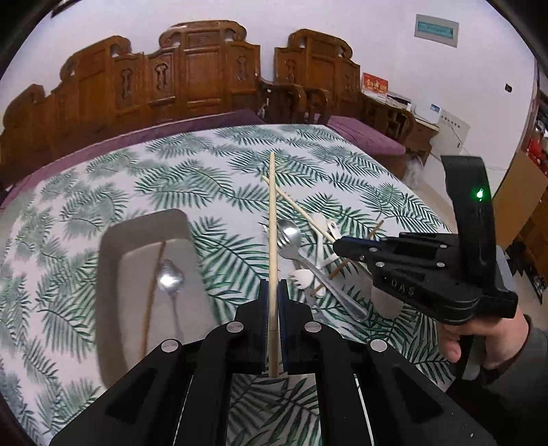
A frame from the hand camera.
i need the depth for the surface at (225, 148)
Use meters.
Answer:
The depth of the surface at (225, 148) is 0.496 meters.
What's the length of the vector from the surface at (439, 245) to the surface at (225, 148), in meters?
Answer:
The segment joining the surface at (439, 245) and the surface at (225, 148) has a length of 0.497 meters.
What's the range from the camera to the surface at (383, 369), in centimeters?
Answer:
The z-distance from the camera to the surface at (383, 369) is 5.1 centimeters.
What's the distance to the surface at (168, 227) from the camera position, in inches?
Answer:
Measured from the camera, the surface at (168, 227) is 10.1 inches away.
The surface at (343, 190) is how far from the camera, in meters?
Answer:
Looking through the camera, the surface at (343, 190) is about 0.410 meters away.
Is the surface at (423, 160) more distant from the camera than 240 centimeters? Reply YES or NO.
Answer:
NO
